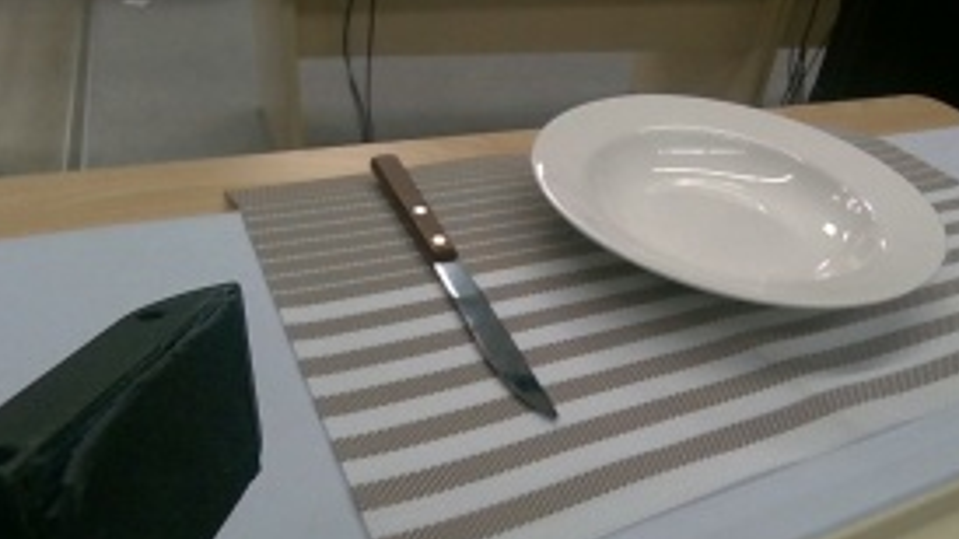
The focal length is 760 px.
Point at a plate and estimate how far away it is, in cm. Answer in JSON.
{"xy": [729, 197], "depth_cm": 44.1}
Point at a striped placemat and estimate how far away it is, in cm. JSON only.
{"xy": [708, 386], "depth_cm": 31.6}
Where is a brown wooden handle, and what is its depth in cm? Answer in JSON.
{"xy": [400, 187], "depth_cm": 39.9}
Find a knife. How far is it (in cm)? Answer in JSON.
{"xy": [491, 337], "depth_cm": 32.0}
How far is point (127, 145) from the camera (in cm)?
175.4
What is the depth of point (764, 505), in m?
0.27
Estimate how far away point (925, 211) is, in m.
0.40
